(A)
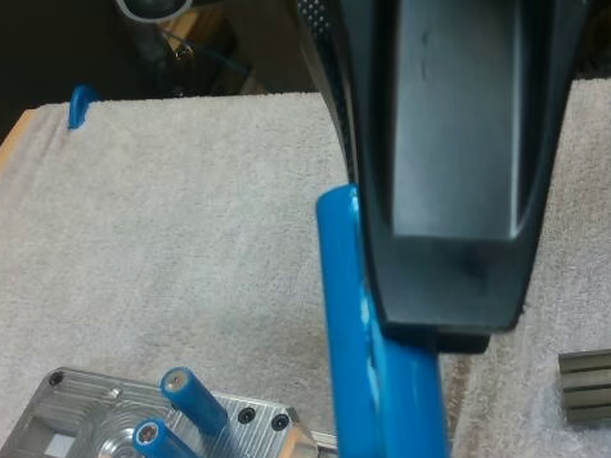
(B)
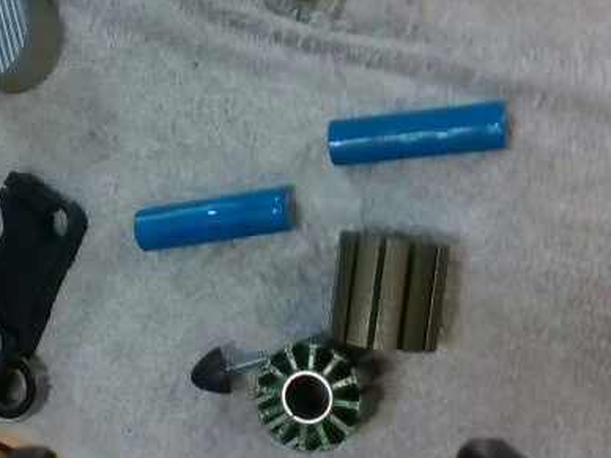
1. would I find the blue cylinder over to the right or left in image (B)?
right
